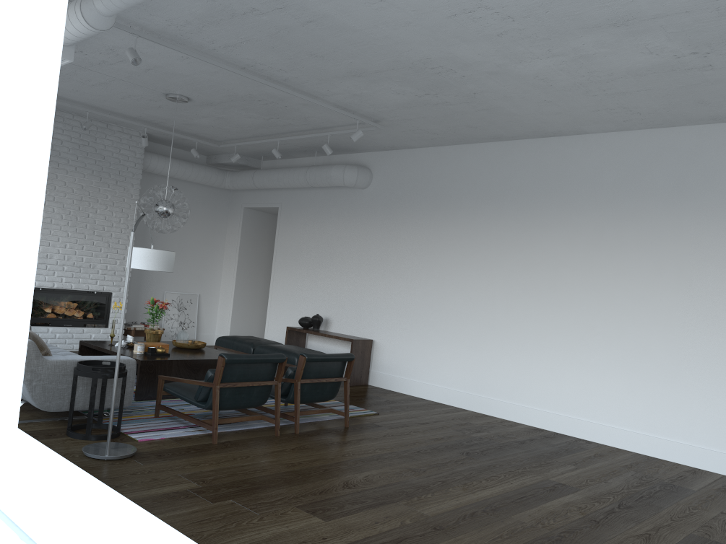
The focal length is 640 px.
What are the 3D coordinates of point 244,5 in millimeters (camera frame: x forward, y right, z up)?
(4532, -837, 1886)

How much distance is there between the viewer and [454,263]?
312 inches

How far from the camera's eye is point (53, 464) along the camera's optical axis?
90.4 inches

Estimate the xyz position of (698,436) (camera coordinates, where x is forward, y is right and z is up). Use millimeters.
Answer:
(5909, 3098, -1526)

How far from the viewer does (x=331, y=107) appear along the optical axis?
6720mm

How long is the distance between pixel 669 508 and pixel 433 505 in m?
1.81

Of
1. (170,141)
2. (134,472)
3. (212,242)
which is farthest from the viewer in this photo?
(212,242)

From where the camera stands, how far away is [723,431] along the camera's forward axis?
577 centimetres

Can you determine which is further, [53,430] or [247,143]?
[247,143]

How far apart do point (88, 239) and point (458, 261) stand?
5106 mm

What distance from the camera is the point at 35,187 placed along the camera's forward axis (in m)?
2.70

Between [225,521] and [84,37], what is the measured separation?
3.11 m

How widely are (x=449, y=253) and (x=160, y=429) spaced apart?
4.19 m

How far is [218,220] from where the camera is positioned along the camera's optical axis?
1112cm

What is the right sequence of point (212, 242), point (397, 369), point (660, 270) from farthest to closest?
point (212, 242) > point (397, 369) > point (660, 270)

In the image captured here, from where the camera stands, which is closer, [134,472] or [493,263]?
[134,472]

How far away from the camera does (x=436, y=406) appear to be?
760cm

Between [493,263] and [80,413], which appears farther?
[493,263]

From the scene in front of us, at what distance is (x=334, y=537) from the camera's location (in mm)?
3400

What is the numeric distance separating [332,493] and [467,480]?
1145mm

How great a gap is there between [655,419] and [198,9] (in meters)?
5.44

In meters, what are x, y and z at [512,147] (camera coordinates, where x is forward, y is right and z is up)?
(7.51, 1.75, 1.46)

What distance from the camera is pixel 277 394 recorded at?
5429 mm
